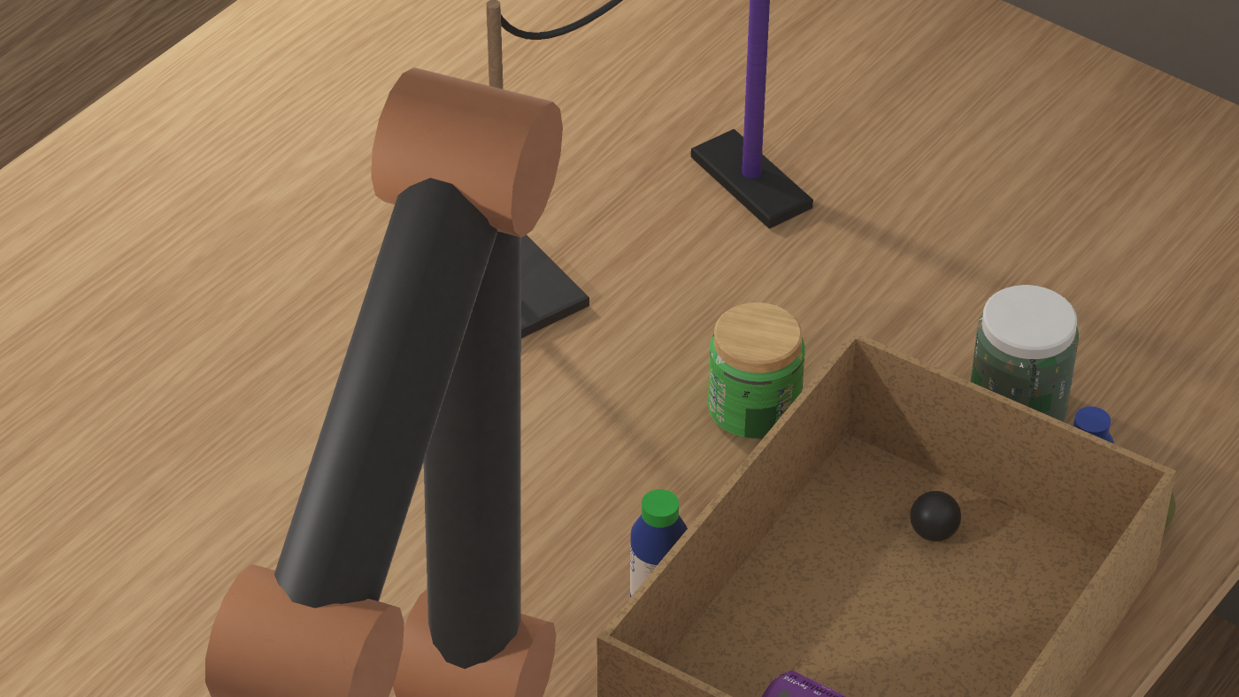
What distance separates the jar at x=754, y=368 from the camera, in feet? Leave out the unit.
8.1
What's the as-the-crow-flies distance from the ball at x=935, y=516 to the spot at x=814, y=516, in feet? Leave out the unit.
0.4
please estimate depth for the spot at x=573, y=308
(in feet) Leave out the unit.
8.7
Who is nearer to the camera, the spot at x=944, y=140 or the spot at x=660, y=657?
spot at x=660, y=657
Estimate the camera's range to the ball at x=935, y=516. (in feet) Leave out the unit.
7.9
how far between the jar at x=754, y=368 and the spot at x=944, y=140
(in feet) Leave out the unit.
1.5
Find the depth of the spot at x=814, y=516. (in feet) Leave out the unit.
8.1
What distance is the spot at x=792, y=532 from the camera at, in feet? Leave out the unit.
8.1
